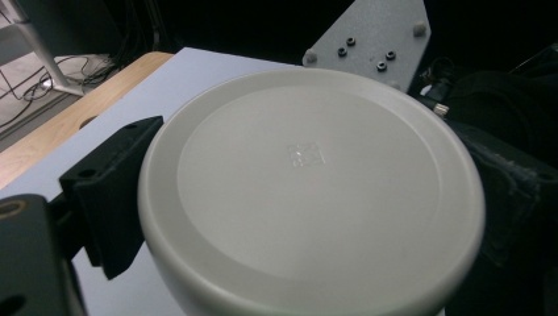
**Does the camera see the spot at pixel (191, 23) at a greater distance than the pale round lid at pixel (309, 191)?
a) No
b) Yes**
b

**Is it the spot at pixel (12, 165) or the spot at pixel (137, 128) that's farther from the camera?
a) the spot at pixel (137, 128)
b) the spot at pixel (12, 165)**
b

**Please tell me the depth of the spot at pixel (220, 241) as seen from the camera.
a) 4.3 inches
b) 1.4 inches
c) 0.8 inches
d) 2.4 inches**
d

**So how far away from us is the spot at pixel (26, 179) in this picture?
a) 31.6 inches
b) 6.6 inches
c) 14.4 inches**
c

